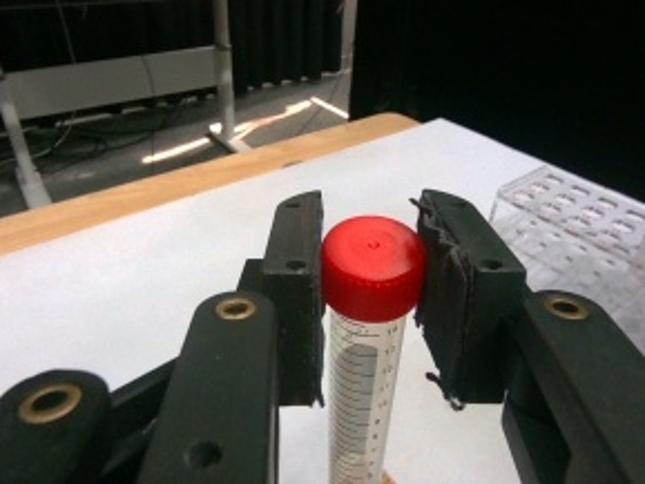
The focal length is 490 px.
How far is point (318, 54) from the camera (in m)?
2.681
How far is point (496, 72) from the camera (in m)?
1.259
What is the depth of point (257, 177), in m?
0.548
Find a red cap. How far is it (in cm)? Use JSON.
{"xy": [373, 250], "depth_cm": 9.1}
